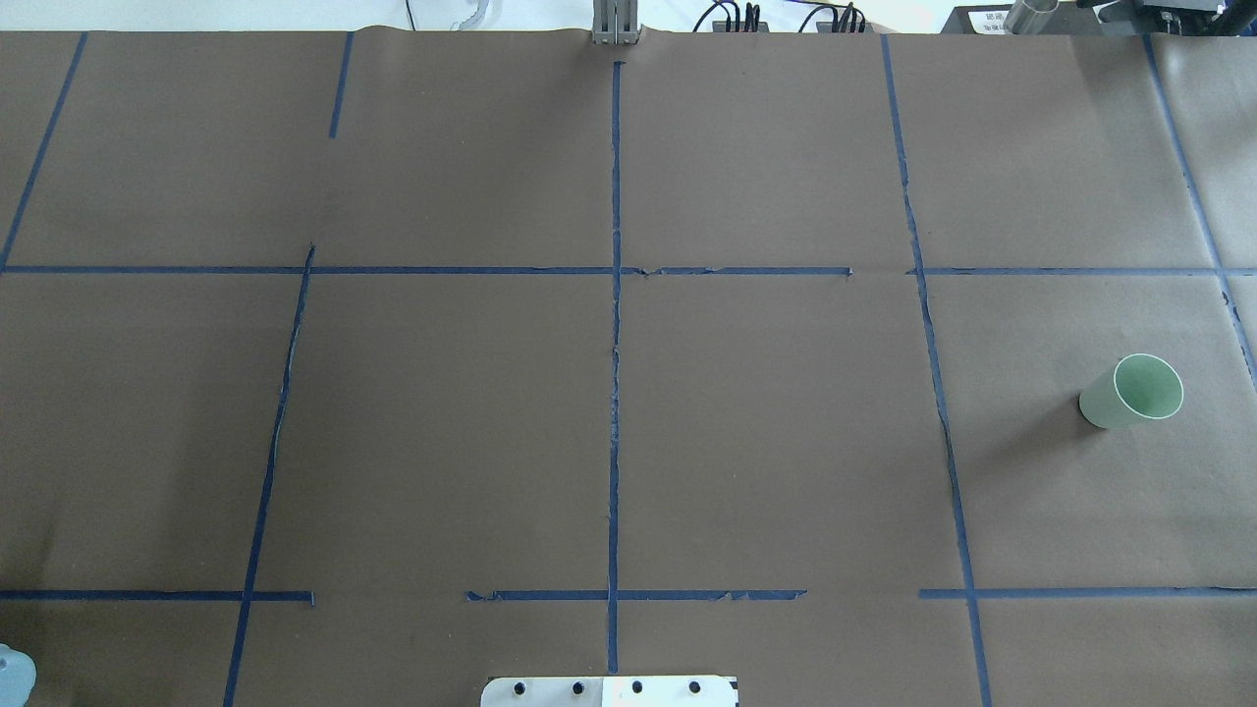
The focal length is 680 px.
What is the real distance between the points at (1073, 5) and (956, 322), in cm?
64.9
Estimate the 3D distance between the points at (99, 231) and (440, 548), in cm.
63.8
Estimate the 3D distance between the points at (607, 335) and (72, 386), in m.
0.655
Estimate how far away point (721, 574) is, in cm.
76.2
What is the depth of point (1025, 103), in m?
0.991
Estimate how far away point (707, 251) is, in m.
0.903
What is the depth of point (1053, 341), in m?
0.864
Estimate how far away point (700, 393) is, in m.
0.839
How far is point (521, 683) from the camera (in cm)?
71.2
